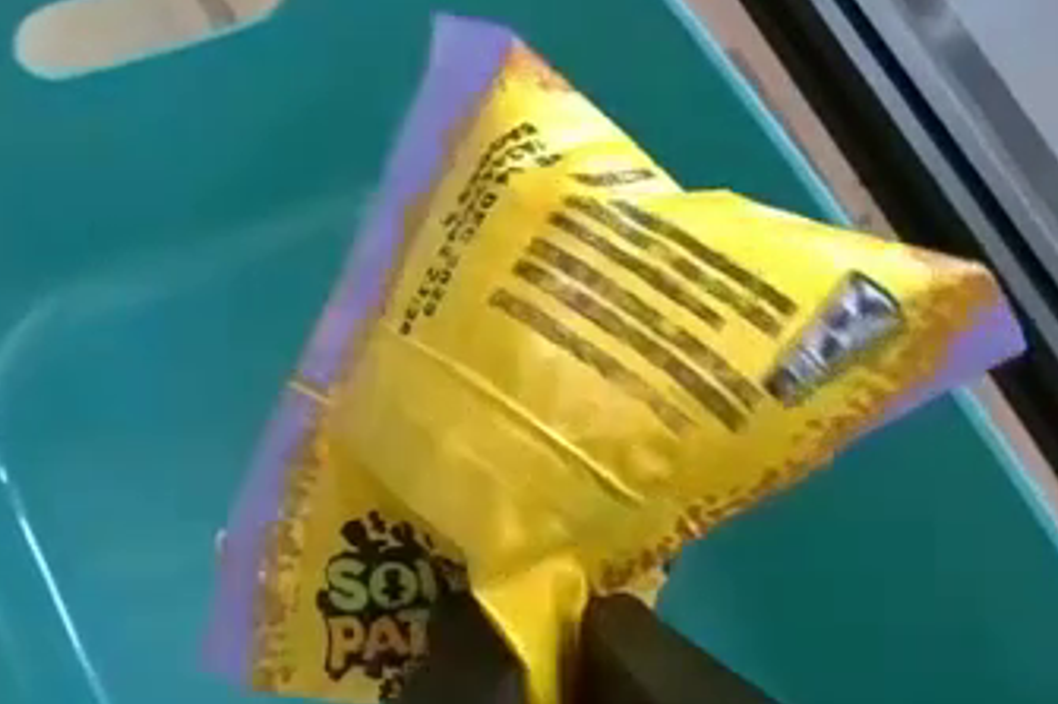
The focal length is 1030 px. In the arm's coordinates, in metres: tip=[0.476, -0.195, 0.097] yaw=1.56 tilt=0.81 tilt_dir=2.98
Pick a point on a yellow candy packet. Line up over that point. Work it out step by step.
Yellow candy packet: at (576, 389)
Spot straight below the gripper: (573, 652)
Error right in the image ≈ -0.004 m
Error up in the image ≈ 0.018 m
Image right, in the arm's axes = (cos(yaw), sin(yaw)) = (cos(1.56), sin(1.56)) = (0.011, 1.000)
Image up, in the arm's axes = (-sin(yaw), cos(yaw)) = (-1.000, 0.011)
Move = error right * image right + error up * image up = -0.004 * (0.011, 1.000) + 0.018 * (-1.000, 0.011) = (-0.018, -0.004) m
Target = tip + move = (0.476, -0.195) + (-0.018, -0.004) = (0.458, -0.199) m
Distance to move = sqrt((-0.018)^2 + (-0.004)^2) = 0.018 m
Lined up already (within 0.02 m)? 0.018 < 0.02, so yes
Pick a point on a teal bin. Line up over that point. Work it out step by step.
Teal bin: at (102, 453)
Spot straight below the gripper: (573, 652)
Error right in the image ≈ -0.071 m
Error up in the image ≈ 0.059 m
Image right, in the arm's axes = (cos(yaw), sin(yaw)) = (cos(1.56), sin(1.56)) = (0.011, 1.000)
Image up, in the arm's axes = (-sin(yaw), cos(yaw)) = (-1.000, 0.011)
Move = error right * image right + error up * image up = -0.071 * (0.011, 1.000) + 0.059 * (-1.000, 0.011) = (-0.060, -0.070) m
Target = tip + move = (0.476, -0.195) + (-0.060, -0.070) = (0.416, -0.265) m
Distance to move = sqrt((-0.060)^2 + (-0.070)^2) = 0.092 m
Lined up already (within 0.02 m)? 0.092 >= 0.02, so no
